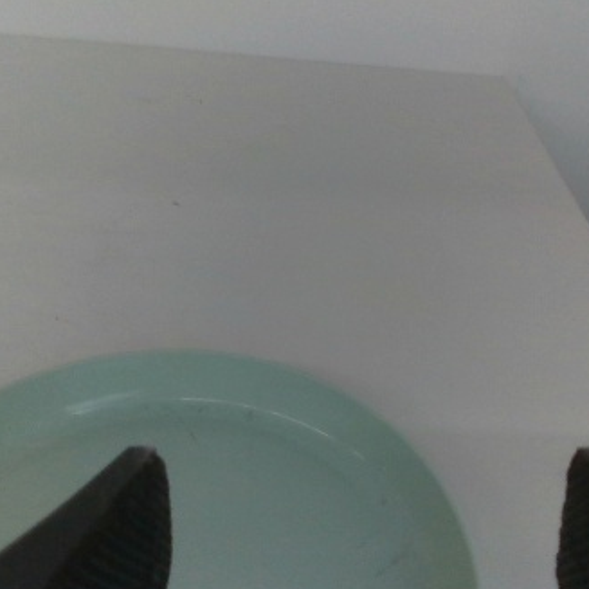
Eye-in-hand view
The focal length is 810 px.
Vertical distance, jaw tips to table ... 13.1 cm
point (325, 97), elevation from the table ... 0.0 cm
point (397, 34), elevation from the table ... 2.3 cm
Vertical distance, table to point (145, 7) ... 2.7 cm
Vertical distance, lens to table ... 22.5 cm
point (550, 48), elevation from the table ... 2.3 cm
